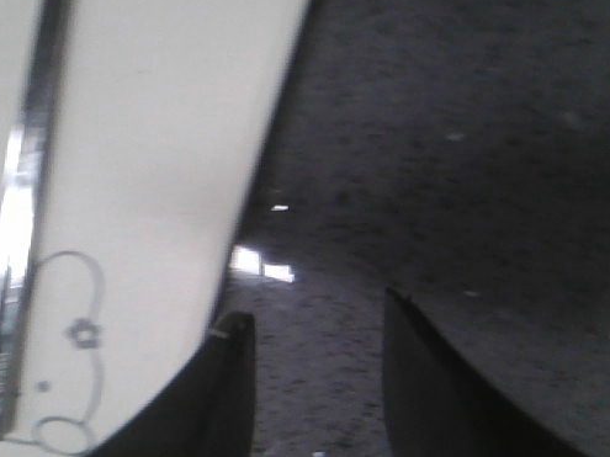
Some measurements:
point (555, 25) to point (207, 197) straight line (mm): 127
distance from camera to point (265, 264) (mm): 209
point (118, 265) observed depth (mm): 208
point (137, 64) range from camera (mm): 196
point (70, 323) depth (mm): 213
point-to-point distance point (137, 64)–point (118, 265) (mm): 68
